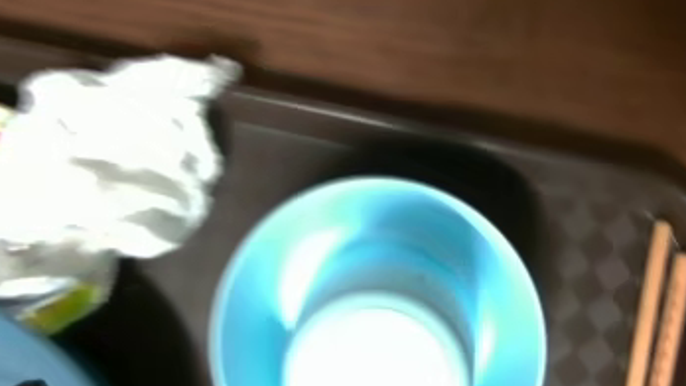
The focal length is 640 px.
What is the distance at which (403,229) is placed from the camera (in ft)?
0.788

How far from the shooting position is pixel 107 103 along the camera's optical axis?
0.855ft

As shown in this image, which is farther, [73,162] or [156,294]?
[156,294]

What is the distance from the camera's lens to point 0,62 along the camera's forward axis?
295 millimetres

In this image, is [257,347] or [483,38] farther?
[483,38]

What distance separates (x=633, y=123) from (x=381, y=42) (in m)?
0.115

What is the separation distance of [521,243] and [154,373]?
0.558 ft

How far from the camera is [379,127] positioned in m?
0.279

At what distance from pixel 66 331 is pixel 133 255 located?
45 millimetres

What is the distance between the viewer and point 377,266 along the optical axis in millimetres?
211

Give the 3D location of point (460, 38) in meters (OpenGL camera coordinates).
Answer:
(0.052, 0.068, -0.281)

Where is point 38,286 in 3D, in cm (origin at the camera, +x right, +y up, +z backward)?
(-11.8, -3.6, -24.8)

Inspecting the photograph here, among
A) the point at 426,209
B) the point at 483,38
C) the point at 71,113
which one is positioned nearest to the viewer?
the point at 426,209

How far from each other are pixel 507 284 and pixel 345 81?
115mm

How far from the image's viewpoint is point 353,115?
0.280 m

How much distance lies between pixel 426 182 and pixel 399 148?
19 millimetres

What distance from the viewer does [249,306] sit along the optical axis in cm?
24.6

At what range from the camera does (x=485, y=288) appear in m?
0.239

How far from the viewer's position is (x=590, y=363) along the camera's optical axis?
26.6cm

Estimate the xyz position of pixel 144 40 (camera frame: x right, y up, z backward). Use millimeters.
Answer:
(-90, 70, -294)

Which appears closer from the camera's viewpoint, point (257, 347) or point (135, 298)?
point (257, 347)

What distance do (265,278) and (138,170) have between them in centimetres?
6.9

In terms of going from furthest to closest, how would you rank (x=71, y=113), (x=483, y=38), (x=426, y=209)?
(x=483, y=38), (x=71, y=113), (x=426, y=209)
